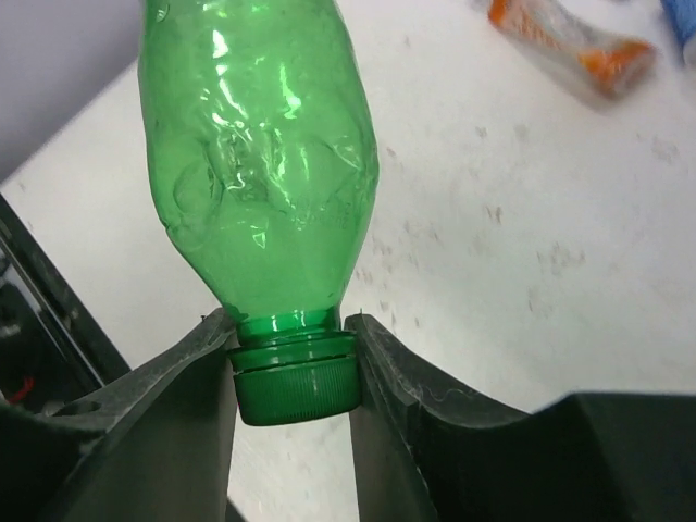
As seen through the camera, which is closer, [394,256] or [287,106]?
[287,106]

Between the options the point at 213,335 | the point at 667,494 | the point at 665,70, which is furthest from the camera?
the point at 665,70

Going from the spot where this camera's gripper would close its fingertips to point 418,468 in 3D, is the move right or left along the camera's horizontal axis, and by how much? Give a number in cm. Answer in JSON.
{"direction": "right", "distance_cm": 2.7}

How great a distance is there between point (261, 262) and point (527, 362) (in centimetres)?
34.4

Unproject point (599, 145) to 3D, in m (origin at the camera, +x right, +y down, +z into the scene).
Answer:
(0.236, -0.109, 0.467)

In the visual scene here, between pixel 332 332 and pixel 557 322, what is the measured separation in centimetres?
34.3

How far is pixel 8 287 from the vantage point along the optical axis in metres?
0.517

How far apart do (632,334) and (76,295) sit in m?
0.541

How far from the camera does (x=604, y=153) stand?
0.463 meters

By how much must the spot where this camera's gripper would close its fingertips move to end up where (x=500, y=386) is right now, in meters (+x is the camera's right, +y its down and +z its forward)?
(0.141, 0.085, 0.250)

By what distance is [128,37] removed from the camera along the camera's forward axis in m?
0.646

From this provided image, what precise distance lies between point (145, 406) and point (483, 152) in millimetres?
466

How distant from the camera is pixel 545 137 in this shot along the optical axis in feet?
1.574

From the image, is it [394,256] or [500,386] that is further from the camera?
[394,256]

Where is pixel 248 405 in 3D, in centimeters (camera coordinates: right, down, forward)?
(-2.4, 3.4, 11.1)

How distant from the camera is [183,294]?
1.572 ft

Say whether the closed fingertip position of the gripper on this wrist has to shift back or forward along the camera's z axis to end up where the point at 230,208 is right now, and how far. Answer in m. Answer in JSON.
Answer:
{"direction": "back", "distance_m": 0.035}

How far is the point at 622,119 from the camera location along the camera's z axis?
18.64 inches

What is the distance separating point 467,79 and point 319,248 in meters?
0.470

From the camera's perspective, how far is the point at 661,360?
1.273 ft

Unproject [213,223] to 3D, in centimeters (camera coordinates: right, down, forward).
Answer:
(-3.3, -0.9, 11.4)

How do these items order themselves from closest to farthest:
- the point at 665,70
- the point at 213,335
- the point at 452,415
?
the point at 452,415 → the point at 213,335 → the point at 665,70

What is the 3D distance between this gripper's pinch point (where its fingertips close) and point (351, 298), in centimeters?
30.1

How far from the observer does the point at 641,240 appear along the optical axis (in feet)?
1.398

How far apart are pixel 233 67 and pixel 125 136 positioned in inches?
21.40

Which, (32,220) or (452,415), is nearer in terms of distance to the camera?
(452,415)

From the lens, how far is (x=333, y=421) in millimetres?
408
